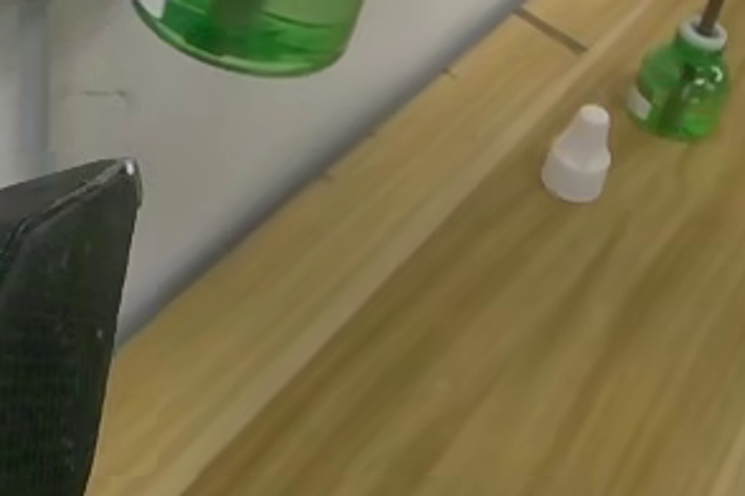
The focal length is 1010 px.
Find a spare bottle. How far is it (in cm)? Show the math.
Location: (685, 77)
Opposite edges: (647, 53), (725, 66)
Apparent size = √((725 - 647)² + (66 - 53)²) = 79 px
Actual size ≈ 3.6 cm
Depth = focal length × actual size / apparent size = 1010 × 3.6 / 79 = 46.0 cm
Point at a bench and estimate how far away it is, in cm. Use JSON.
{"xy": [604, 466], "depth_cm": 33.6}
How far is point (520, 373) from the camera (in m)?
0.362
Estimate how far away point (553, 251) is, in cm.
40.9
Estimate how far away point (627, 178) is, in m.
0.447
